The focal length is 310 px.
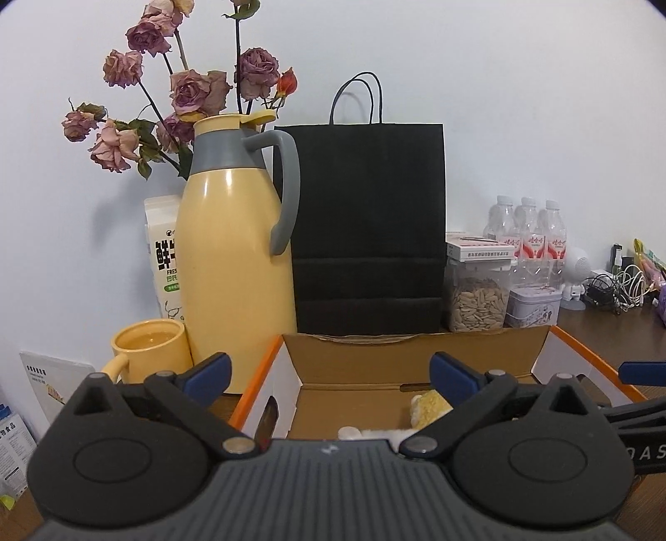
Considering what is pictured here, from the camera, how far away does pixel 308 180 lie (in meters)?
0.436

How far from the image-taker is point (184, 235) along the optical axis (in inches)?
11.93

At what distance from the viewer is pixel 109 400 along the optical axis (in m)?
0.067

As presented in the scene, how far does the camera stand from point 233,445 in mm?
59

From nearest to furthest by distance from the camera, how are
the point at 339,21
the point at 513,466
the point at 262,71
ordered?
1. the point at 513,466
2. the point at 262,71
3. the point at 339,21

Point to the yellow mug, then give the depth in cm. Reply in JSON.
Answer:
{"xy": [152, 352], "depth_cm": 28.5}

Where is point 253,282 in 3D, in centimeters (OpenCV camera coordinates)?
(-8.1, 0.4, 31.4)

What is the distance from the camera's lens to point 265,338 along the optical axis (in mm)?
329

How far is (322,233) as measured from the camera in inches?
17.75

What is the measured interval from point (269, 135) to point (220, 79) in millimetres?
133

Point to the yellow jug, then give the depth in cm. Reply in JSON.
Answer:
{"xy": [233, 266], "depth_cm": 30.5}

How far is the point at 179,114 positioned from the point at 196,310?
236 millimetres

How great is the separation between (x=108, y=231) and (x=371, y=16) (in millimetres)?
706

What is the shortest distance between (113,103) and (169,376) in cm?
70.4

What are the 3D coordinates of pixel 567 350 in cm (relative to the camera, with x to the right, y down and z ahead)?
(26.3, 8.0, 26.8)

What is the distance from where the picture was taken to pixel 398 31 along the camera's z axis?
1.492 ft

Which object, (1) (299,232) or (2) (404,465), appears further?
(1) (299,232)

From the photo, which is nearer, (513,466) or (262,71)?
(513,466)

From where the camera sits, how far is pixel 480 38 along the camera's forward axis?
45.0cm

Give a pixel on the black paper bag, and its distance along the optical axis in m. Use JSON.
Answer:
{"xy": [369, 225], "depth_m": 0.445}
